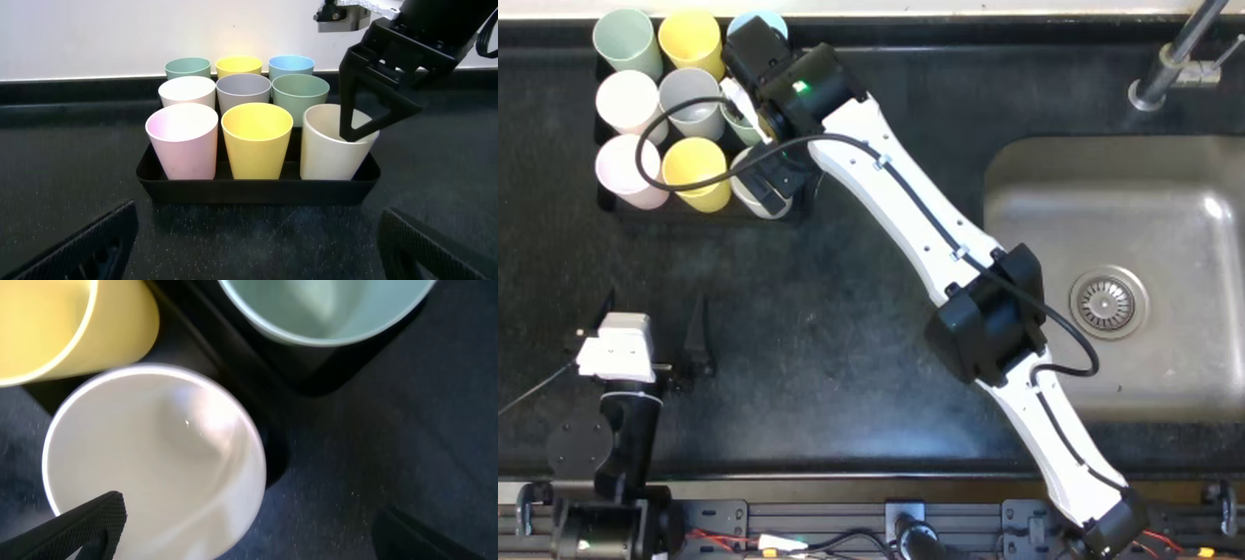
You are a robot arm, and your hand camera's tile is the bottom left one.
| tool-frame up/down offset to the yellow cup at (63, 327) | Up: 0.053 m. |
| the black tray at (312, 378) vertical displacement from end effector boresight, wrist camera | Up: 0.021 m. |
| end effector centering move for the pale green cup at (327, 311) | Right: 0.046 m and up: 0.060 m. |
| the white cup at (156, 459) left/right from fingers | Left: 0.058 m. |
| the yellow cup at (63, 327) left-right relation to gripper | Left. |
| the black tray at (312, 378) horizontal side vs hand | Right. |
